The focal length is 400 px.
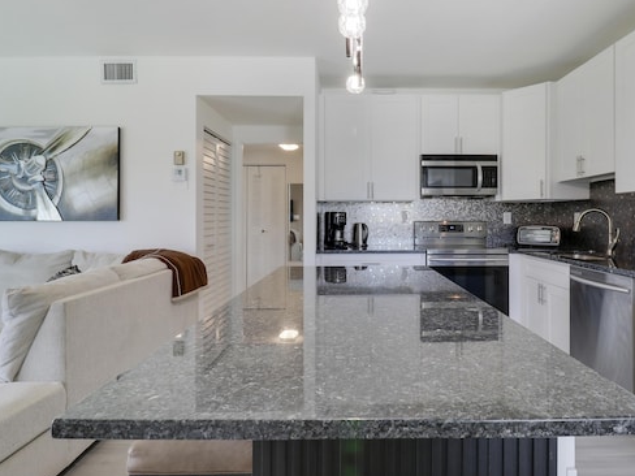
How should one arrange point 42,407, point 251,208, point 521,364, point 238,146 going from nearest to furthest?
point 521,364
point 42,407
point 238,146
point 251,208

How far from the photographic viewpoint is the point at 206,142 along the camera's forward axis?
12.4ft

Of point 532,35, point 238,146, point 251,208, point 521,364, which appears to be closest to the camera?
point 521,364

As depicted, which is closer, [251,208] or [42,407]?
[42,407]

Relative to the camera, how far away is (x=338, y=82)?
3.95 metres

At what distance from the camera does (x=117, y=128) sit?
348 centimetres

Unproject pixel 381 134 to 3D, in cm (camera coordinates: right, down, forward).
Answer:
(62, -98, 371)

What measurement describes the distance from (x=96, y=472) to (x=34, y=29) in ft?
9.91

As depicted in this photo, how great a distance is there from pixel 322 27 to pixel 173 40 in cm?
118

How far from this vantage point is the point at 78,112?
11.5ft

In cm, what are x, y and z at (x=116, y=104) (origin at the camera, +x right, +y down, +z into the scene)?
(-169, -113, 349)

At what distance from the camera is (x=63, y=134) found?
350cm

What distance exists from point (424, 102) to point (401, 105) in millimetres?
226

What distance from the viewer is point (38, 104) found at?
3534 millimetres

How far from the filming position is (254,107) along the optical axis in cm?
376

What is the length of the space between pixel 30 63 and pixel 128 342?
2730 millimetres

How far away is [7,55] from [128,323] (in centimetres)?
278

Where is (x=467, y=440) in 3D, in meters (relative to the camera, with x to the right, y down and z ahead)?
(0.28, 0.37, 0.72)

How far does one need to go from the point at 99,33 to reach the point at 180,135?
2.94ft

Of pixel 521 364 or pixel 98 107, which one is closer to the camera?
pixel 521 364

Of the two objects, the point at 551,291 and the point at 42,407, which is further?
the point at 551,291

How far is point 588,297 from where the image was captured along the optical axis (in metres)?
2.39

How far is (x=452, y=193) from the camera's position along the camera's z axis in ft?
11.9
